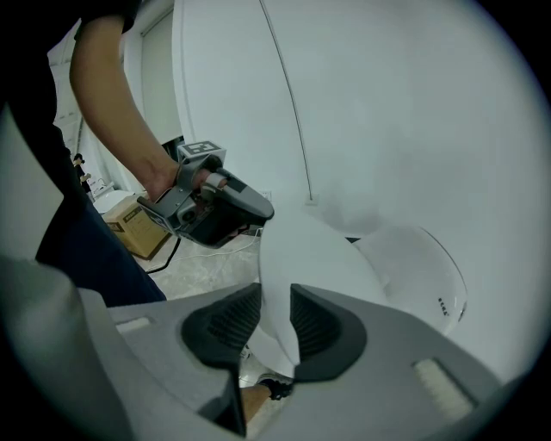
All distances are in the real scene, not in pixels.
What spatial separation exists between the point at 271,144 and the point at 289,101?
0.281m

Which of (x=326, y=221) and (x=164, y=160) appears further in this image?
(x=326, y=221)

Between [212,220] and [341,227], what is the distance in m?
1.030

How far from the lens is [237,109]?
0.670 metres

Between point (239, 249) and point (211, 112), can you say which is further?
point (239, 249)

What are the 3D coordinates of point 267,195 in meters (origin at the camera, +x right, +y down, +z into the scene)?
(-0.065, -0.184, 0.984)

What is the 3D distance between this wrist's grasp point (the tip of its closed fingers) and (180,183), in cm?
16.2

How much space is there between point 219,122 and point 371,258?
113.7 cm

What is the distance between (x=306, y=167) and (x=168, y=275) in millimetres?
1409

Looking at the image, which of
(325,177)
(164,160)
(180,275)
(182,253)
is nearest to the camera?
(164,160)

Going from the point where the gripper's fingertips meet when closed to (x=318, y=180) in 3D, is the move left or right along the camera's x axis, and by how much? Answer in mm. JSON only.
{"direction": "right", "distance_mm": 290}

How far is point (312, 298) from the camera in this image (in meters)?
0.078

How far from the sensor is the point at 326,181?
2.681 feet

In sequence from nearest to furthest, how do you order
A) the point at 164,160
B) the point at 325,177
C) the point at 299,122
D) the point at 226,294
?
the point at 226,294 < the point at 164,160 < the point at 299,122 < the point at 325,177

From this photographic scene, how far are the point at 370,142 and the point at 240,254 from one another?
4.058 feet

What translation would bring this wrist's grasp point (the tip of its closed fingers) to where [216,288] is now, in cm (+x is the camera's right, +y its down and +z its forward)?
(-41.8, 44.2, 71.9)

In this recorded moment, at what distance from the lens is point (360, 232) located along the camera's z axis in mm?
978

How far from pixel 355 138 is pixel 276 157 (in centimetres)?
50.3

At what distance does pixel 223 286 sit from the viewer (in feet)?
2.749

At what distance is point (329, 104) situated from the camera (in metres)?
0.553

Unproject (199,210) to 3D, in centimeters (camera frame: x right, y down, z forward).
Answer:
(-11.3, -1.3, 17.6)

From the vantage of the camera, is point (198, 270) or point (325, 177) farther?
point (198, 270)

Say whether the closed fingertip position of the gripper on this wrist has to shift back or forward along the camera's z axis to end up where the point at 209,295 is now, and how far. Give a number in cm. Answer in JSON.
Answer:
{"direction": "back", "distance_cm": 3.3}

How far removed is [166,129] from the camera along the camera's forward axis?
3.190ft

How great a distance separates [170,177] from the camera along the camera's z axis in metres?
0.150

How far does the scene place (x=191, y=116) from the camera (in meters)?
0.730

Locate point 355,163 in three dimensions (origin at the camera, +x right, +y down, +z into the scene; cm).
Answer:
(49.4, -34.9, 70.3)
